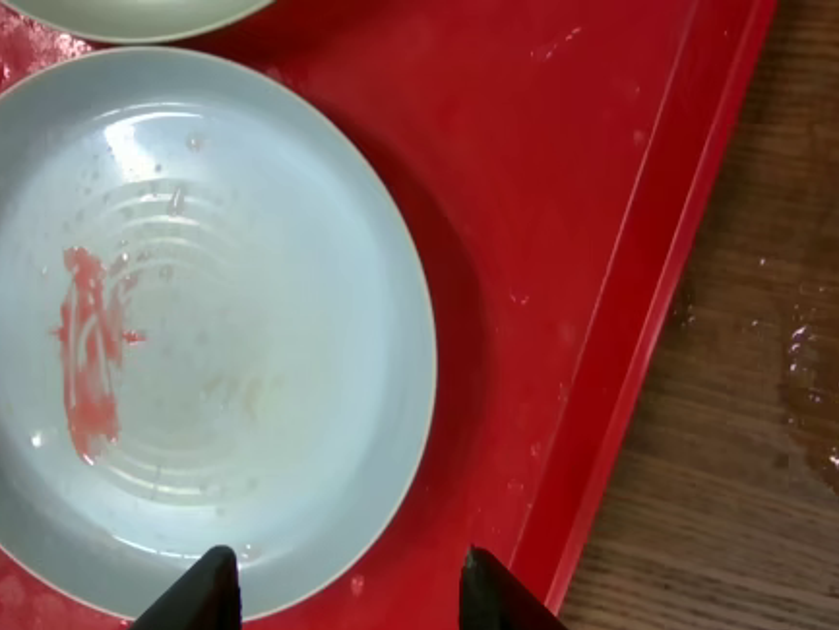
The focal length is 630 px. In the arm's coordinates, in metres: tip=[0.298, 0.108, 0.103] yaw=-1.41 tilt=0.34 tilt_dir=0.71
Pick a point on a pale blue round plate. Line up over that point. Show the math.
Pale blue round plate: pixel (171, 320)
Going straight down, the gripper lands at: (409, 415)
Error right in the image ≈ -0.084 m
Error up in the image ≈ 0.026 m
Image right, in the arm's axes = (cos(yaw), sin(yaw)) = (cos(-1.41), sin(-1.41)) = (0.160, -0.987)
Image up, in the arm's axes = (-sin(yaw), cos(yaw)) = (0.987, 0.160)
Move = error right × image right + error up × image up = -0.084 × (0.160, -0.987) + 0.026 × (0.987, 0.160) = (0.012, 0.087) m
Target = tip + move = (0.298, 0.108) + (0.012, 0.087) = (0.310, 0.195) m
Length of the move = √(0.012² + 0.087²) = 0.088 m
Lined up already (within 0.02 m)? 0.088 ≥ 0.02, so no
